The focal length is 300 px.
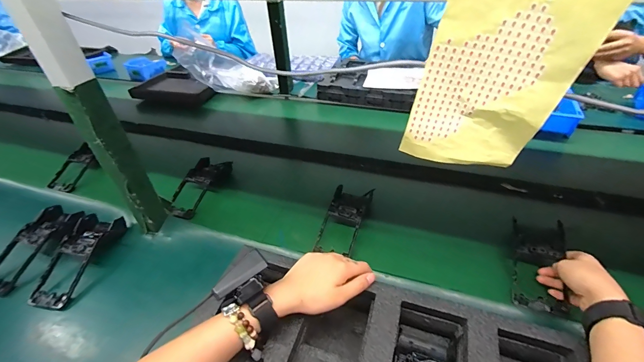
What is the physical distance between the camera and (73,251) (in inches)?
22.55

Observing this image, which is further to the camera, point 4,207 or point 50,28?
point 4,207

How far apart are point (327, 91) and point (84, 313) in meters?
0.87

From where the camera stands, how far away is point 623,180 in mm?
688

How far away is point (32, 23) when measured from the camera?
373 millimetres

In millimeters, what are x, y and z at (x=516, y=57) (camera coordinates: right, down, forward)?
(171, -108, 265)

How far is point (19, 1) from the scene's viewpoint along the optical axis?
35.7cm

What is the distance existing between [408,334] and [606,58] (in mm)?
1276

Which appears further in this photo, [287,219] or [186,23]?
[186,23]

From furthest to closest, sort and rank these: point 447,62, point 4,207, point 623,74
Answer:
point 623,74, point 4,207, point 447,62

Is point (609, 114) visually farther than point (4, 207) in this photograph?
Yes

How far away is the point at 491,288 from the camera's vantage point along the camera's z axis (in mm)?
497

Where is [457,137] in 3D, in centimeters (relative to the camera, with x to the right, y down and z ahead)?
(14.5, -4.6, 32.3)

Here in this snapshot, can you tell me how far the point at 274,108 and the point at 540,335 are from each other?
1.02 meters

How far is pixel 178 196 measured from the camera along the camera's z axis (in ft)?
2.29

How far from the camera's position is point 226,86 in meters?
1.14

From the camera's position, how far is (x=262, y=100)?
115.1 cm

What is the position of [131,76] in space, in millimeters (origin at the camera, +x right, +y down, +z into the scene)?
(-799, -440, 1274)

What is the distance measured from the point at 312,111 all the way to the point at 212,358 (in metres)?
0.92

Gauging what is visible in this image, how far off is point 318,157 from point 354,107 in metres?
0.30

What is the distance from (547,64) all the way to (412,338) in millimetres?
373

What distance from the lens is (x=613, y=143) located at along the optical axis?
0.81 m

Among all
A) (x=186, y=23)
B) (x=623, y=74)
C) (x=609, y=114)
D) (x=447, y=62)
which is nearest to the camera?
(x=447, y=62)
